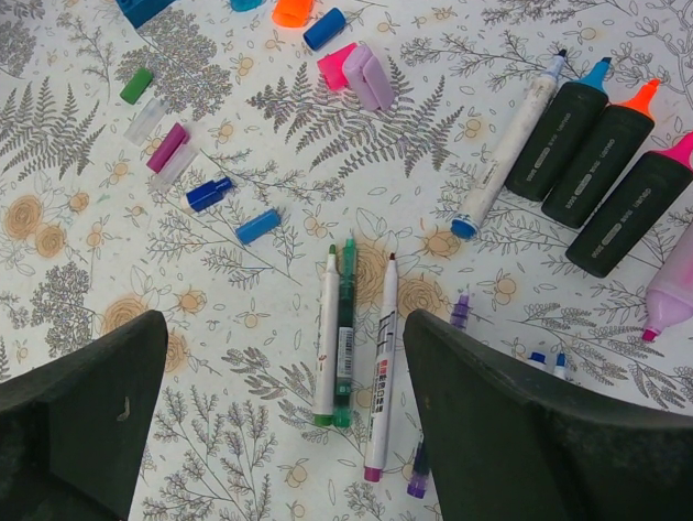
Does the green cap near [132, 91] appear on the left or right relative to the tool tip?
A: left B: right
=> A
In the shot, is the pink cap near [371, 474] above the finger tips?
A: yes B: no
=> B
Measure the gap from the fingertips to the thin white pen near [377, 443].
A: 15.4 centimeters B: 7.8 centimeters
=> A
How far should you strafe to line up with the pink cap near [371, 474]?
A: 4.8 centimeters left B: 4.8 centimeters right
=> B
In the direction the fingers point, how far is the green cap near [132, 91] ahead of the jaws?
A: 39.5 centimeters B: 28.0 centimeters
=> B
